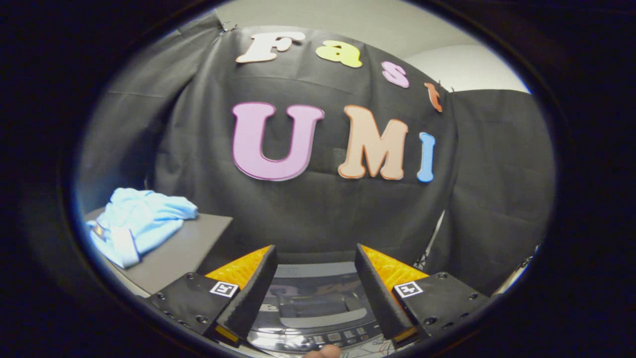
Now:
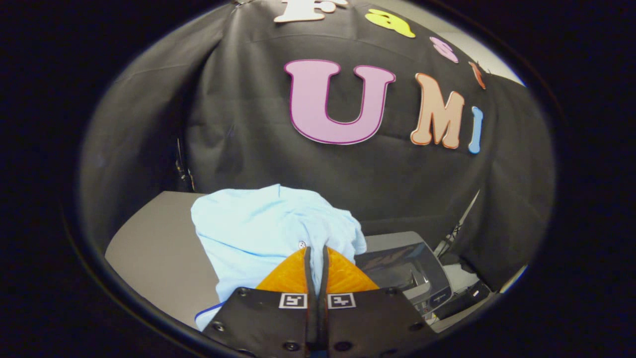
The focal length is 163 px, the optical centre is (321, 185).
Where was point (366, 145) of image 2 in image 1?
[298, 181]
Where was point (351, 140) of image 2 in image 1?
[282, 177]
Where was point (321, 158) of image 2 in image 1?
[256, 191]
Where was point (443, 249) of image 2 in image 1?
hidden
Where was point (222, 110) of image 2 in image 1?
[185, 144]
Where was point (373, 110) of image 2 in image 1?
[301, 147]
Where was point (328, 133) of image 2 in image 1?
[262, 170]
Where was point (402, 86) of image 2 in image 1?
[332, 121]
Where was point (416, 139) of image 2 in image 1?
[345, 173]
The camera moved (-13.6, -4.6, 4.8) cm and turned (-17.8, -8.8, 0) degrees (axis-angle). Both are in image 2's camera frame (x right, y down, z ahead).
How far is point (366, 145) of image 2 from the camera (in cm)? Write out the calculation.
Match in image 1: (298, 181)
Lens distortion: too large to triangulate
Depth: about 46.2 cm
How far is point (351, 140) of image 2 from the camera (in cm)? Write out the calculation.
Match in image 1: (282, 177)
Lens distortion: too large to triangulate
Depth: about 45.1 cm
